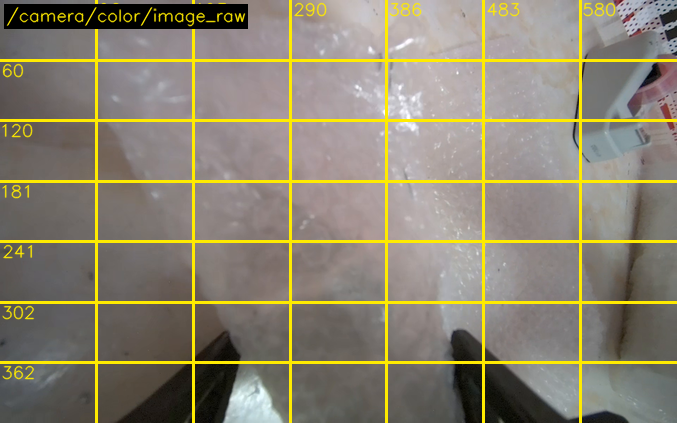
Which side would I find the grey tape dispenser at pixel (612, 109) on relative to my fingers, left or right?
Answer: Right.
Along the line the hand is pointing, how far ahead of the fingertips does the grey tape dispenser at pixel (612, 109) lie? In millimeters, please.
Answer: ~187mm.
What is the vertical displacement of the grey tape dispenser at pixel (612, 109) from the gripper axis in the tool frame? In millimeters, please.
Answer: 64mm up.
